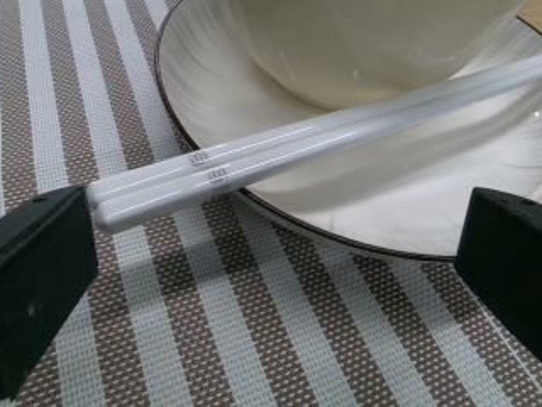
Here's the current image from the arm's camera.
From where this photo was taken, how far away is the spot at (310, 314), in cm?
Roughly 12.2 centimeters.

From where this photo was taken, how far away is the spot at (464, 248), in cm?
Roughly 9.0 centimeters.

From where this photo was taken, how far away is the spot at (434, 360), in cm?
Roughly 11.9 centimeters.

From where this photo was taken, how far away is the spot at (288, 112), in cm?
Roughly 16.4 centimeters.

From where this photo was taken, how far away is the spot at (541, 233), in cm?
Roughly 7.0 centimeters.

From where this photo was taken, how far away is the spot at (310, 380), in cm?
Roughly 11.1 centimeters.

